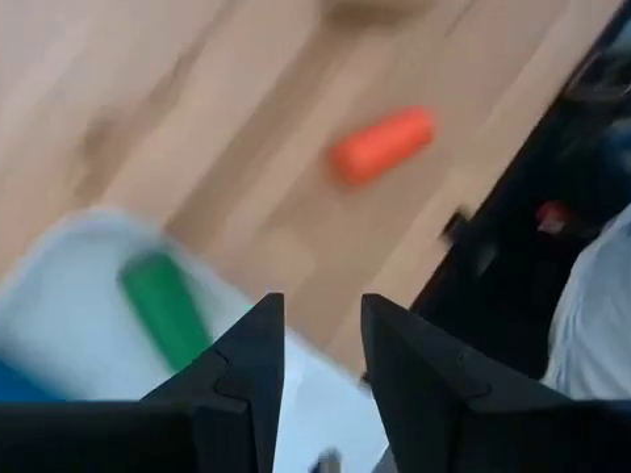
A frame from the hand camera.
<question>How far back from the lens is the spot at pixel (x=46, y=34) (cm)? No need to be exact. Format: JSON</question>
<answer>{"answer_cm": 18}</answer>
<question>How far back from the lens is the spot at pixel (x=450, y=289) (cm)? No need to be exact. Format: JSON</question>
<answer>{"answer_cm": 34}</answer>
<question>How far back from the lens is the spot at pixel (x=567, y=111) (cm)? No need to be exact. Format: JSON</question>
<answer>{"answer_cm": 35}</answer>
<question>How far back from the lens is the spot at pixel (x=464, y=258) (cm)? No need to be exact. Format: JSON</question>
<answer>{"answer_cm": 34}</answer>
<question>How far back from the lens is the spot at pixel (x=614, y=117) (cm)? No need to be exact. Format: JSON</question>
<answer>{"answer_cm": 33}</answer>
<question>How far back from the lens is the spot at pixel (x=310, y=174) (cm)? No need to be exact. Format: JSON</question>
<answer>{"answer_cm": 26}</answer>
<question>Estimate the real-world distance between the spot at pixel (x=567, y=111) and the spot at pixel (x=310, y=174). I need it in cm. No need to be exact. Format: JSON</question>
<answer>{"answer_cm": 22}</answer>
